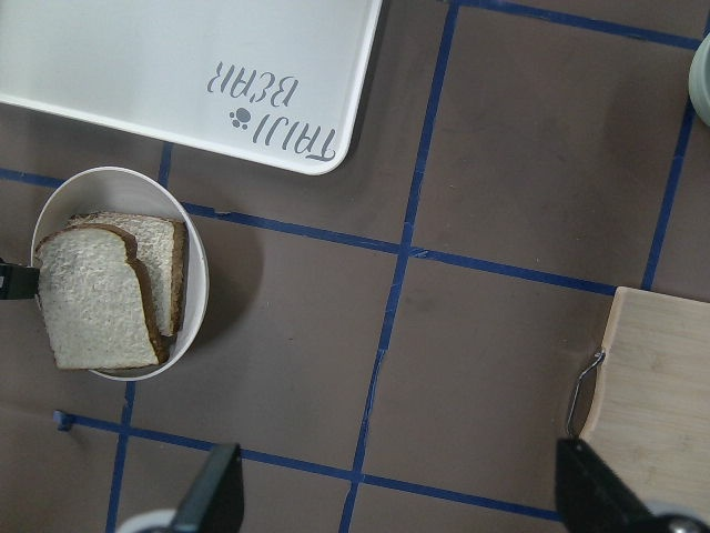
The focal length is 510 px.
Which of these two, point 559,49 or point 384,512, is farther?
point 384,512

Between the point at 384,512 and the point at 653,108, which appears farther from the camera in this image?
the point at 384,512

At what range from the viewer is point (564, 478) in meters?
0.14

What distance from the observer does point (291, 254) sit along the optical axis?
50.6cm

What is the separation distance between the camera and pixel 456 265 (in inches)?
19.79

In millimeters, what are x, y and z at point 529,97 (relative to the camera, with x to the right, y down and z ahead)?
(158, -156, 483)

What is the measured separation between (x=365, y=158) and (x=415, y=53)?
10.7 centimetres

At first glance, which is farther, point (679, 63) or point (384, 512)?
point (384, 512)

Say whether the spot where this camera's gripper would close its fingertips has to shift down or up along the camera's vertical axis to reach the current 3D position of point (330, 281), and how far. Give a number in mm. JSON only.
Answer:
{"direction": "up", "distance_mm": 42}

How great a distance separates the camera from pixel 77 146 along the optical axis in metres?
0.50

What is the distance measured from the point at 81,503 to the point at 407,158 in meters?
0.50

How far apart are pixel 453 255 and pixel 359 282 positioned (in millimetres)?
95

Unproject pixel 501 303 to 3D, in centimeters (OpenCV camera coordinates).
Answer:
(13.8, 4.0, 50.5)

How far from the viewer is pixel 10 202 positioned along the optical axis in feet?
1.68

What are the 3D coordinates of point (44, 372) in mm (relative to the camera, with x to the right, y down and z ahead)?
(-329, 114, 531)

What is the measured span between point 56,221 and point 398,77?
357 mm

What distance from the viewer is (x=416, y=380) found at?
51.6 centimetres

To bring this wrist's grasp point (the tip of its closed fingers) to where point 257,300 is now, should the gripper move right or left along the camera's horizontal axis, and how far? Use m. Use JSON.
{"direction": "left", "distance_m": 0.114}

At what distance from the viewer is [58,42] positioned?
0.49 m

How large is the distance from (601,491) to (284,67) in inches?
17.99

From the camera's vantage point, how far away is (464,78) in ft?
1.58

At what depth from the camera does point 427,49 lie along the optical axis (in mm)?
481

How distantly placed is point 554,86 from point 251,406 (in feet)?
1.42

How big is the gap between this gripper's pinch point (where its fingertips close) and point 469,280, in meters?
0.36

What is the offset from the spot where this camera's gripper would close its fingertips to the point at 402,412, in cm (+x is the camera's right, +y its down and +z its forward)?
(3.0, 9.1, 36.1)
